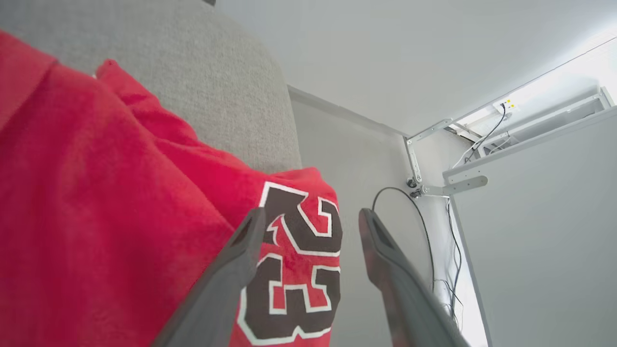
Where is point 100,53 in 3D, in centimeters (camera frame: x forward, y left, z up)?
(16.9, 15.4, 8.9)

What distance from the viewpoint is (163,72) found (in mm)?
195

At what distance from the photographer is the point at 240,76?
247mm

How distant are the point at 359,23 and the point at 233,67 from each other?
39.6 centimetres

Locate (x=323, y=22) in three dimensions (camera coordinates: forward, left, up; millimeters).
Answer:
(497, -33, 317)

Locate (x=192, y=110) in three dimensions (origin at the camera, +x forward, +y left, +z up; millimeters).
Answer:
(199, 98, 53)

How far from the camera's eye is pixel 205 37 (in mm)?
241

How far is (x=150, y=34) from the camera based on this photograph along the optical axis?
20.2 cm

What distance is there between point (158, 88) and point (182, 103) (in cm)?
2.0

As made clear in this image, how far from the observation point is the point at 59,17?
0.527 ft

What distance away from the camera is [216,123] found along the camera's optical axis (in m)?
0.207

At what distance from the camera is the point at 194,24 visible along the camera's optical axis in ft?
0.786

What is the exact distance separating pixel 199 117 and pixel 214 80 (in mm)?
47

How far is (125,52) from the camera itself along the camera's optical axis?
0.182 meters

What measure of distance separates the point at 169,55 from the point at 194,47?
0.030m

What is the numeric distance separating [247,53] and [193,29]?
59mm

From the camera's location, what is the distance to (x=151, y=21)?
0.208 metres

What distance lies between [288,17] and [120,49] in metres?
0.383
